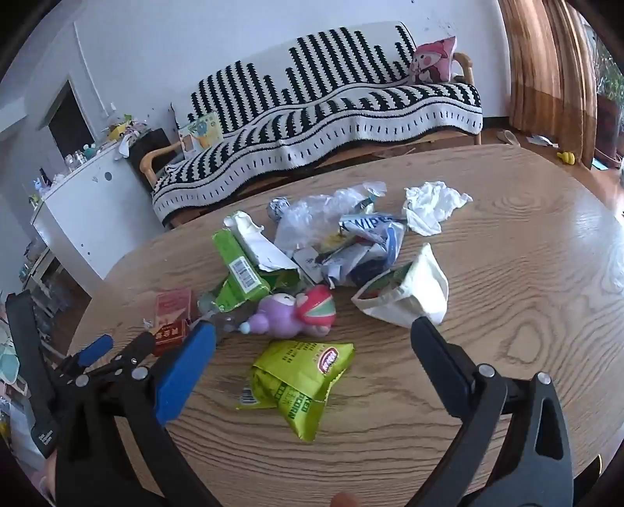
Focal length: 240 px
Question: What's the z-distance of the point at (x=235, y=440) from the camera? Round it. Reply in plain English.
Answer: The distance from the camera to the point at (x=235, y=440) is 0.15 m.

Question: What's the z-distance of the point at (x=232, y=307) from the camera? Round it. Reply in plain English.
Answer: The distance from the camera to the point at (x=232, y=307) is 0.20 m.

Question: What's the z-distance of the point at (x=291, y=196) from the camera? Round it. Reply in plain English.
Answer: The distance from the camera to the point at (x=291, y=196) is 0.42 m.

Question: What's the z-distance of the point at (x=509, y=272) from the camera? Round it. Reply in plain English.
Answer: The distance from the camera to the point at (x=509, y=272) is 0.18 m.

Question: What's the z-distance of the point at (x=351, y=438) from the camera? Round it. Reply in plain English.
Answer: The distance from the camera to the point at (x=351, y=438) is 0.13 m.

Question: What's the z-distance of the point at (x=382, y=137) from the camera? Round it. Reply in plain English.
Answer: The distance from the camera to the point at (x=382, y=137) is 0.83 m.

